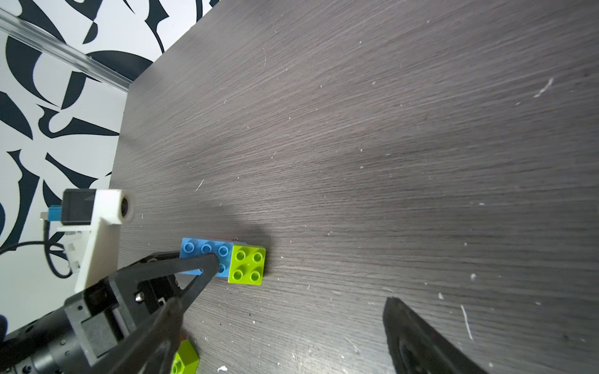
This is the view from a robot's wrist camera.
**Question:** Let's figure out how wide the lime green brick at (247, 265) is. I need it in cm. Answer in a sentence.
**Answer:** I'd estimate 3.1 cm.

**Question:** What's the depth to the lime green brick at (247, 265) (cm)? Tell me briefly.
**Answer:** Estimated at 19.8 cm.

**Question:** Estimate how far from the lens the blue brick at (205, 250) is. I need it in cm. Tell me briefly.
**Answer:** Somewhere near 20.2 cm.

